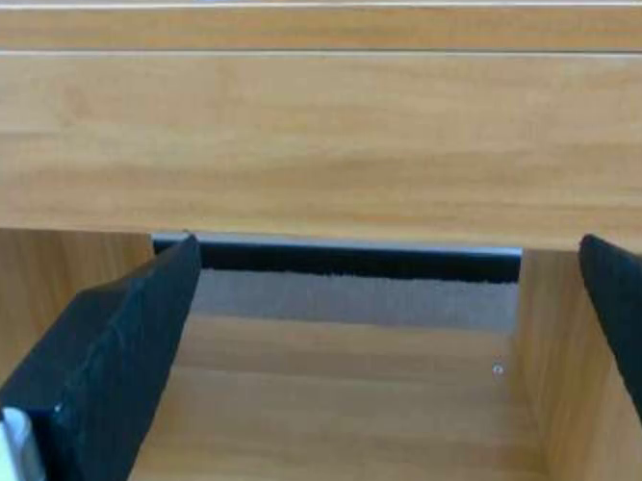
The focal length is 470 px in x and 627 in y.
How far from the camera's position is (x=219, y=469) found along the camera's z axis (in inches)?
21.87

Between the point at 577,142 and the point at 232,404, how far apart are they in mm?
520

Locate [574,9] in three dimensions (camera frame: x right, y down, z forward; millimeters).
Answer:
(115, -79, 204)

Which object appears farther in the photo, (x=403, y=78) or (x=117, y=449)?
(x=403, y=78)

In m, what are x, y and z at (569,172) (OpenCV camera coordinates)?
(0.127, -0.026, 0.229)

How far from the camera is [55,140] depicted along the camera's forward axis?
0.905 feet

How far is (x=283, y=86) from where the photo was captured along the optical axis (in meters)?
0.242

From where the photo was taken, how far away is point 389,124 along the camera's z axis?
23.8cm

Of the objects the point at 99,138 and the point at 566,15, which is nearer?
the point at 566,15

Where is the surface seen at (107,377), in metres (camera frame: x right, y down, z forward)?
(-0.038, 0.018, 0.086)

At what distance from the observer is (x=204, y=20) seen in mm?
238

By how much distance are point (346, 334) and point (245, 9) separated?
54.4 centimetres

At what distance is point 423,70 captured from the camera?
0.742ft

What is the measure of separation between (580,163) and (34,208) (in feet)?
1.028

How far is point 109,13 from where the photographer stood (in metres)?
0.246

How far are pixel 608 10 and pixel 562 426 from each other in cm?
39.8

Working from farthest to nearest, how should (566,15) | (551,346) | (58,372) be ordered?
(551,346) > (566,15) > (58,372)

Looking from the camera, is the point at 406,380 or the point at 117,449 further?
the point at 406,380

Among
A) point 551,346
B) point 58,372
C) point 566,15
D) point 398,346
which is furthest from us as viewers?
point 398,346

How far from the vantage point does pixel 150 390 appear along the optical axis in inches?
3.95

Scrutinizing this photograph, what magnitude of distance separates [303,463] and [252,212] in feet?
1.180

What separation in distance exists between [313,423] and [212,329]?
23.6cm

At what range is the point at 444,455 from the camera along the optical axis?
55.4 cm
